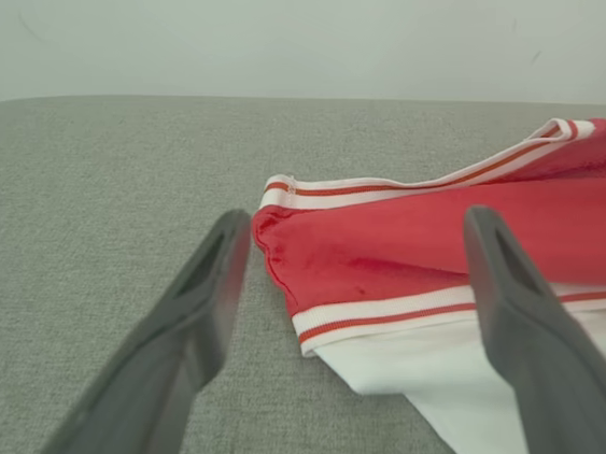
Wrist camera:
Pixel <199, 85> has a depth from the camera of 62.9 centimetres.
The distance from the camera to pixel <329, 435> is 19.6 centimetres.
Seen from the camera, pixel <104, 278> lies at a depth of 26.3 centimetres.
